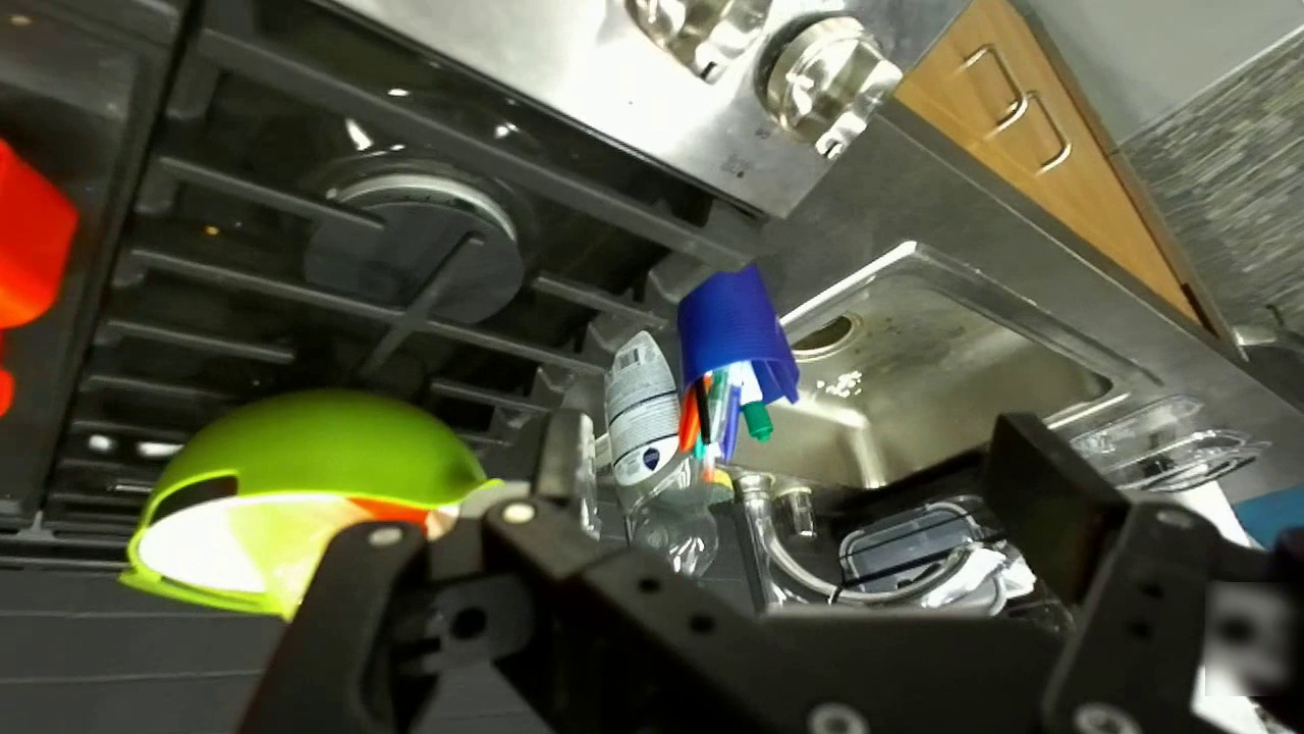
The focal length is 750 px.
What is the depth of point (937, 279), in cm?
60.0
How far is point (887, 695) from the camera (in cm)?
8.0
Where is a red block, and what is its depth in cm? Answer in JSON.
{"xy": [31, 234], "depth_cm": 23.7}
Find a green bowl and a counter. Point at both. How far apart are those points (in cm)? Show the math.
Green bowl: at (336, 439), depth: about 36.3 cm
Counter: at (876, 194), depth: about 49.8 cm
Offset in the image plane: about 33.8 cm
Depth offset = 49.8 - 36.3 = 13.5 cm
Distance = sqrt(offset in the image plane^2 + depth offset^2) = sqrt(33.8^2 + 13.5^2) = 36.4 cm
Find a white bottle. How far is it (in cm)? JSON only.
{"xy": [641, 398], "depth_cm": 54.8}
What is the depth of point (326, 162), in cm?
31.3
